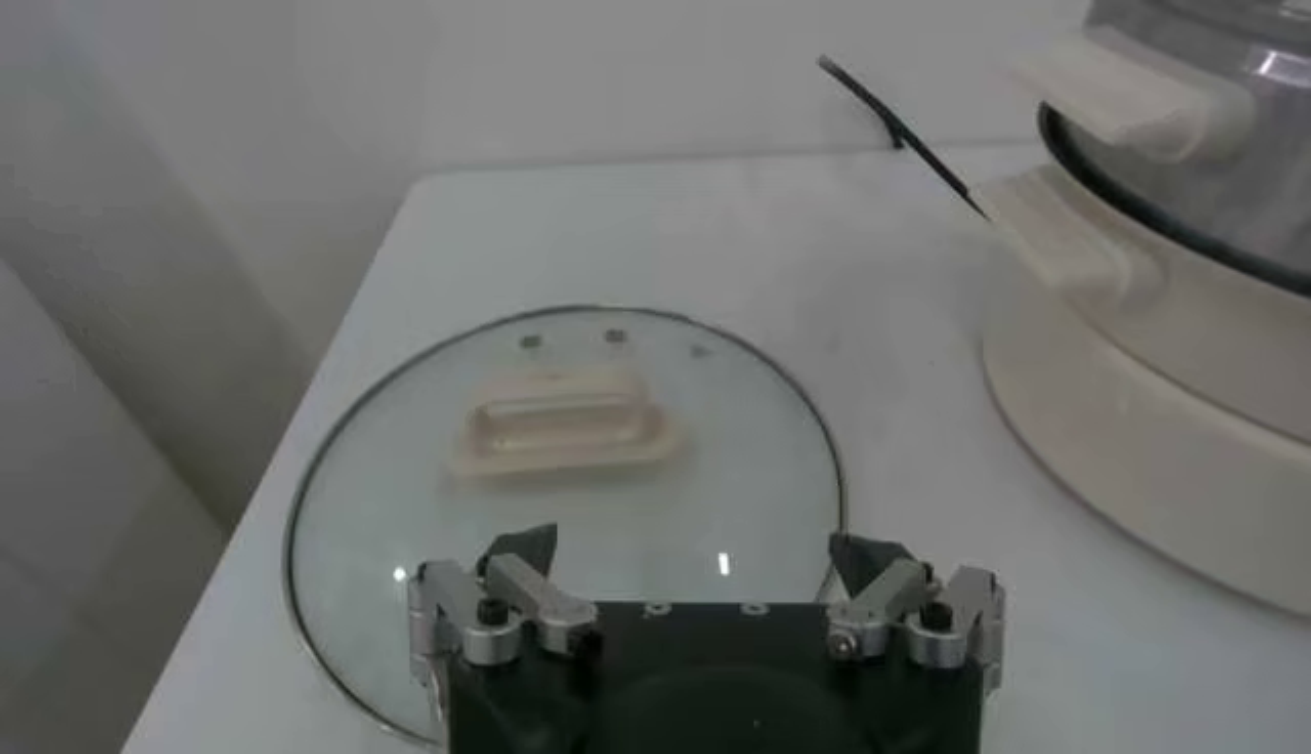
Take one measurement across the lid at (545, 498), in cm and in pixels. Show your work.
Physical size: about 28.6 cm
Opposite edges: (287, 592), (811, 403)
Apparent size = sqrt((811 - 287)^2 + (592 - 403)^2) = 557 px
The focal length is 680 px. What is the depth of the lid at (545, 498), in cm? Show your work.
Depth = focal length * physical size / apparent size = 680 * 28.6 / 557 = 34.9 cm
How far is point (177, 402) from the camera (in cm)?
77.9
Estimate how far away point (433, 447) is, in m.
0.371
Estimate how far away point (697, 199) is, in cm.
57.7
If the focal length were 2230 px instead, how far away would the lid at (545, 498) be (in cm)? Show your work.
Depth = focal length * physical size / apparent size = 2230 * 28.6 / 557 = 114.5 cm
